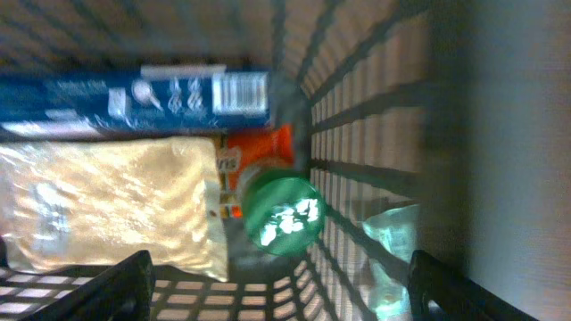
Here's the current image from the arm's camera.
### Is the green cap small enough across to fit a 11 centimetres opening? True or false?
True

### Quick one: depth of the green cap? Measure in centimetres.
Measured from the camera, the green cap is 21 centimetres away.

